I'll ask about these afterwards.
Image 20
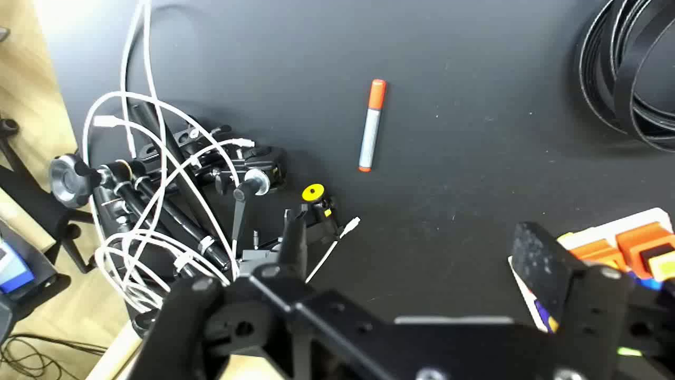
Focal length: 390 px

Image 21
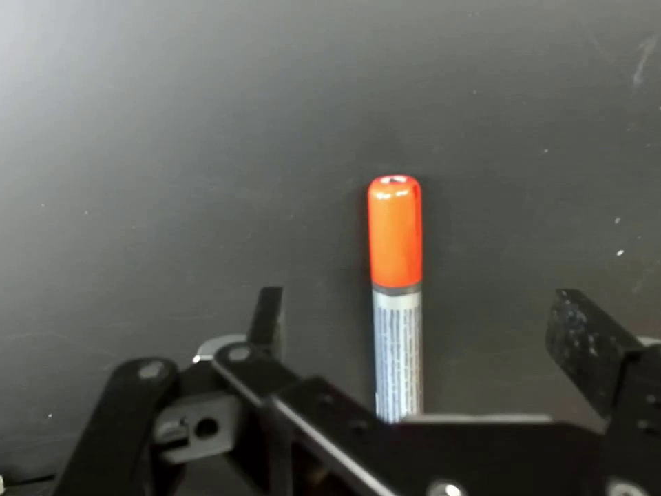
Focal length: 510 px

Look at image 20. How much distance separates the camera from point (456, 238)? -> approx. 23.9 inches
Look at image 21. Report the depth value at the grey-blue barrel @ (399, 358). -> approx. 7.8 inches
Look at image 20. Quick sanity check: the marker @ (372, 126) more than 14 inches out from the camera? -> yep
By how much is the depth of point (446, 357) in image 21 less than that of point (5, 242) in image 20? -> 39.8 inches
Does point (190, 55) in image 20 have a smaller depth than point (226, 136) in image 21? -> nope
